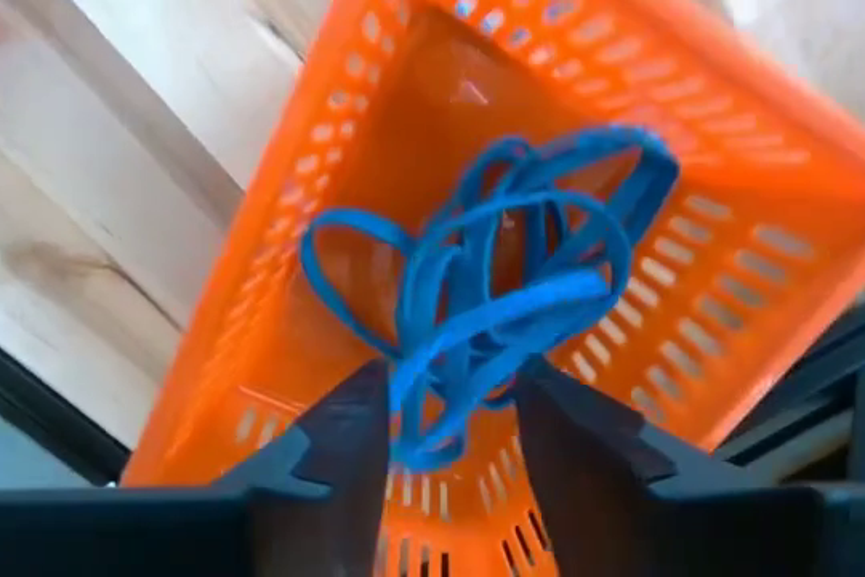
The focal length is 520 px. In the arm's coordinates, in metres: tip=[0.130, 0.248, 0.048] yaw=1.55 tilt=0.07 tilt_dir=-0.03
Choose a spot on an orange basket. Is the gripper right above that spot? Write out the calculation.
Orange basket: pixel (370, 178)
Where the gripper would land: (453, 320)
Error right in the picture ≈ -0.022 m
Error up in the picture ≈ 0.030 m
Picture right, in the arm's axes = (cos(yaw), sin(yaw)) = (cos(1.55), sin(1.55)) = (0.021, 1.000)
Picture up, in the arm's axes = (-sin(yaw), cos(yaw)) = (-1.000, 0.021)
Move = error right × picture right + error up × picture up = -0.022 × (0.021, 1.000) + 0.030 × (-1.000, 0.021) = (-0.030, -0.021) m
New position = tip + move = (0.130, 0.248) + (-0.030, -0.021) = (0.100, 0.227) m
Distance to move = √((-0.030)² + (-0.021)²) = 0.037 m
Lined up (within 0.02 m)? 0.037 ≥ 0.02, so no
